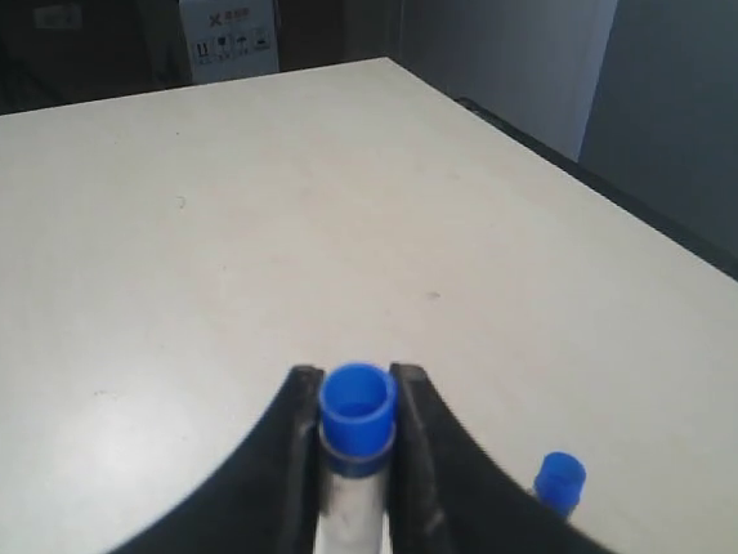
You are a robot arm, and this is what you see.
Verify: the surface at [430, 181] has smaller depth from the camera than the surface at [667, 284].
no
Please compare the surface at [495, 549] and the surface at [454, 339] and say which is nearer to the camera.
The surface at [495, 549] is closest.
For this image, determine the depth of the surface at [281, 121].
It's about 0.612 m away.
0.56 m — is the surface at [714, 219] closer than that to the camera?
no
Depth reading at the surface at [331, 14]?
Roughly 1.629 m from the viewpoint.
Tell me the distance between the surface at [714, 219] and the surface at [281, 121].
Close to 0.557 m.
